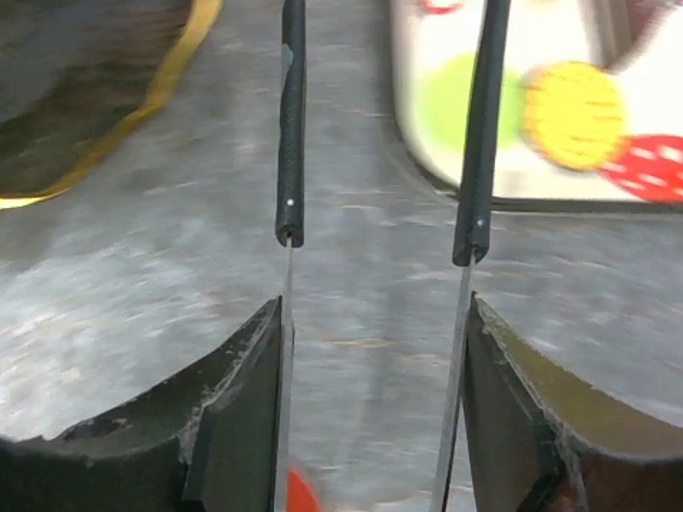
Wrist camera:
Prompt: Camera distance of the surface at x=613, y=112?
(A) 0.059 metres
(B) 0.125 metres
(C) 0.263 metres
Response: C

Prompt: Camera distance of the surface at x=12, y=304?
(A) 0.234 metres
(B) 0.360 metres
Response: A

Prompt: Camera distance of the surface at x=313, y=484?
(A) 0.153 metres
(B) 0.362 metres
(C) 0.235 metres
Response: C

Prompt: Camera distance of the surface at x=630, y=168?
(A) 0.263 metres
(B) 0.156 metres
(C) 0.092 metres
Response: A

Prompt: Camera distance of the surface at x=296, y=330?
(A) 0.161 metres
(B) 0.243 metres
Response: B

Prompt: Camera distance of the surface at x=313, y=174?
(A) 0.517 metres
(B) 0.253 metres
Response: B

